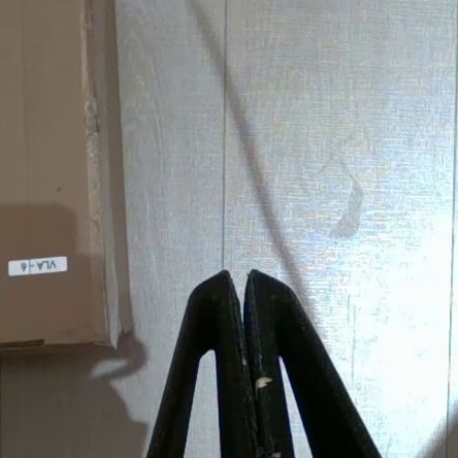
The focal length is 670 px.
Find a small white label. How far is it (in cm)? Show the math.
Location: (36, 266)
Edge pixels: (7, 269), (68, 263)
Span in the image = sqrt((68 - 7)**2 + (269 - 263)**2) = 61 px
Physical span ~ 4.6 cm
Distance from the camera = focal length * physical span / span in the image = 670 * 4.6 / 61 = 50.5 cm
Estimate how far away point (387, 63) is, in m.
0.661
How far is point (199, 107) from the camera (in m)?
0.662
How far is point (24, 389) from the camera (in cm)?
64.8
